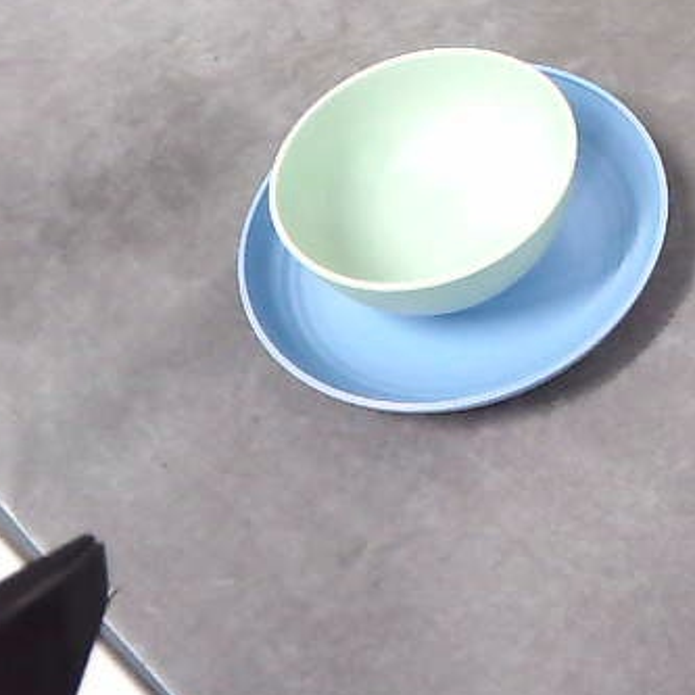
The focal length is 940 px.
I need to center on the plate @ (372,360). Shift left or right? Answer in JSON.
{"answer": "left"}
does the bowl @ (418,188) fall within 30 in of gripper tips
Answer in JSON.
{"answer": true}
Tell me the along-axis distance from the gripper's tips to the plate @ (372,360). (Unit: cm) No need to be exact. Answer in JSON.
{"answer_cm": 28}
